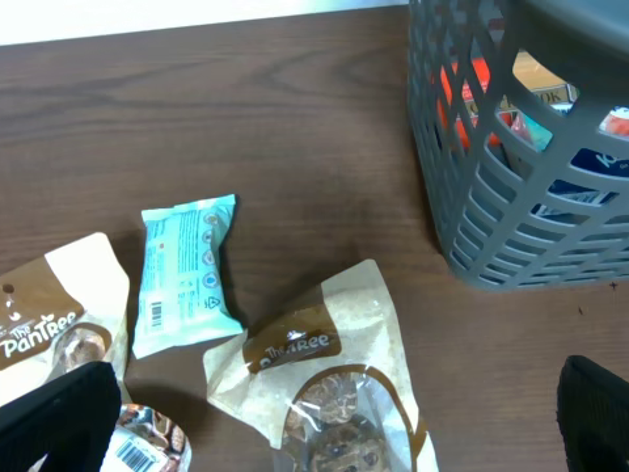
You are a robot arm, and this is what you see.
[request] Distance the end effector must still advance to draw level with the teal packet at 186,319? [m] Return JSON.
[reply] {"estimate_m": 0.191}
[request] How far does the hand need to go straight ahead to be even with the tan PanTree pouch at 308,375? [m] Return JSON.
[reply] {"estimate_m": 0.143}
